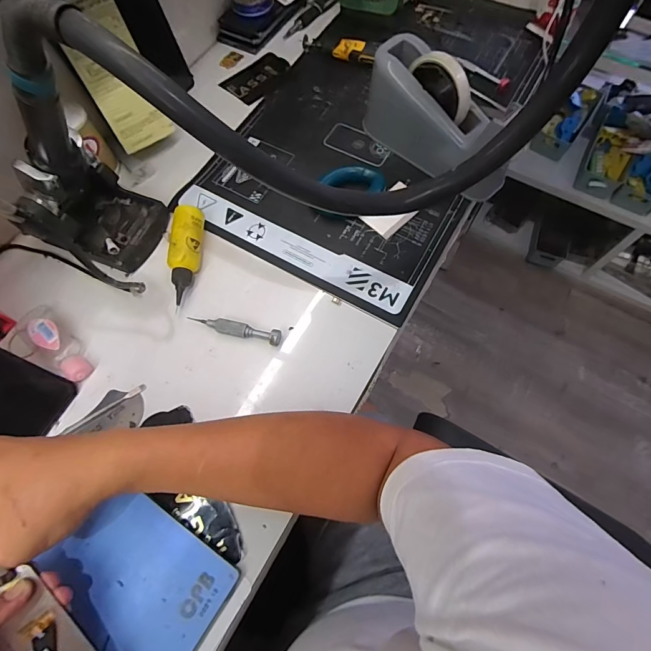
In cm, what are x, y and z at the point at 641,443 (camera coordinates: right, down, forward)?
(87.5, 32.7, 105.9)

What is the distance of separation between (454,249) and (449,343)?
296 mm

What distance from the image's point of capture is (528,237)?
1.28 meters

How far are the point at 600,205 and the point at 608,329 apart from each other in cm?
39.5

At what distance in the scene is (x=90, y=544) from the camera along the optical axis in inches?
13.89

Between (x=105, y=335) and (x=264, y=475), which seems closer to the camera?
(x=264, y=475)

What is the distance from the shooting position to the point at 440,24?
24.19 inches

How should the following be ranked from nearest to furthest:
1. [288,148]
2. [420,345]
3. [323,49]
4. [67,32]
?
[67,32]
[288,148]
[323,49]
[420,345]

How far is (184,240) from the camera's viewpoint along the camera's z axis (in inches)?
17.18

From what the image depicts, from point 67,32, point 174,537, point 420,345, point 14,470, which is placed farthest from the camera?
point 420,345

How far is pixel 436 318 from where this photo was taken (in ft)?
4.08

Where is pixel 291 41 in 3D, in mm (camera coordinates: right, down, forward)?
(-54, -452, 608)

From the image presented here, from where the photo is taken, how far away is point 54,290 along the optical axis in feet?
1.50

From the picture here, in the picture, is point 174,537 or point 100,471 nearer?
point 100,471

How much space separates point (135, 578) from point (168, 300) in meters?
0.27

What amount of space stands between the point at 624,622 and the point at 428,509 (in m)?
0.12

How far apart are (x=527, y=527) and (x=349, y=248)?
1.116 ft

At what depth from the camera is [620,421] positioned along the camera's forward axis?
106.9 cm

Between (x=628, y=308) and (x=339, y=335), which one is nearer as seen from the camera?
(x=339, y=335)

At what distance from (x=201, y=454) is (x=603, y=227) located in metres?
1.36

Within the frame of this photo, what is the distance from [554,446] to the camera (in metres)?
1.07

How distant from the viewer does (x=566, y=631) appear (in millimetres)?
144

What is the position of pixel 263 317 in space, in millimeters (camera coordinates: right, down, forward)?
(-70, -9, 433)
